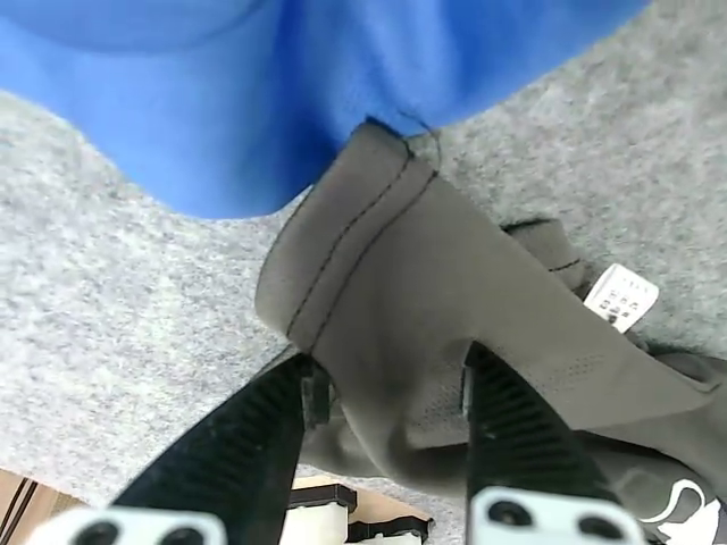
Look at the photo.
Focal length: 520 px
In this photo, of the surface at column 265, row 179 and the surface at column 453, row 300, the more distant one is the surface at column 453, row 300.
The z-distance from the camera to the surface at column 312, row 78 is 98mm.
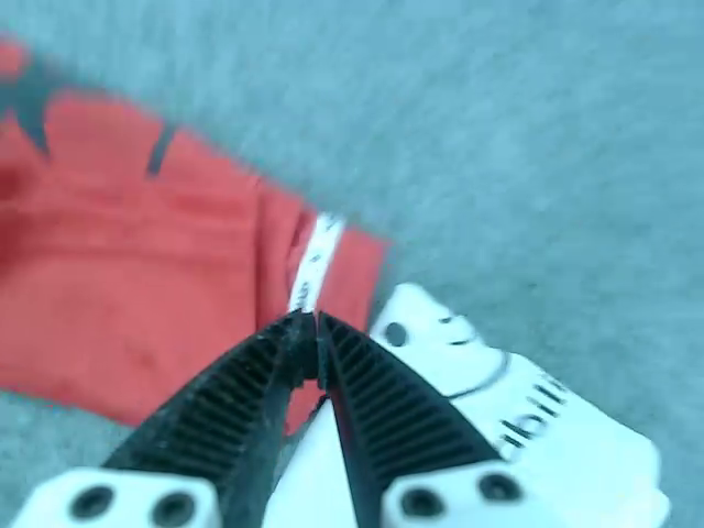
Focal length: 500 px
In this photo, of the surface at column 206, row 255 and the surface at column 640, row 321, the more distant one is the surface at column 640, row 321.
The z-distance from the camera to the surface at column 326, row 173 is 219mm.
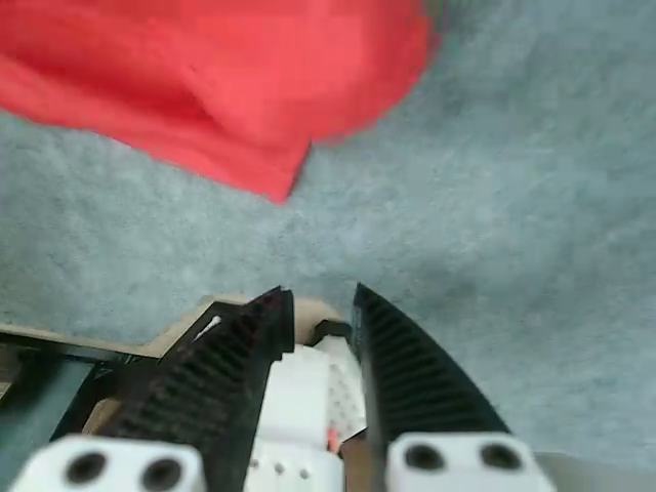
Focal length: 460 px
In this photo, of the surface at column 53, row 318 and the surface at column 280, row 74, the more distant one is the surface at column 53, row 318.
The z-distance from the camera to the surface at column 170, row 454 is 75mm.
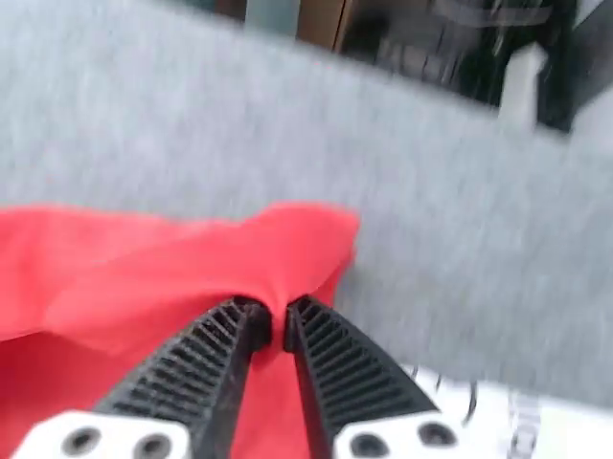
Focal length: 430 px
The z-distance from the camera to the surface at column 529, row 260 is 275mm.
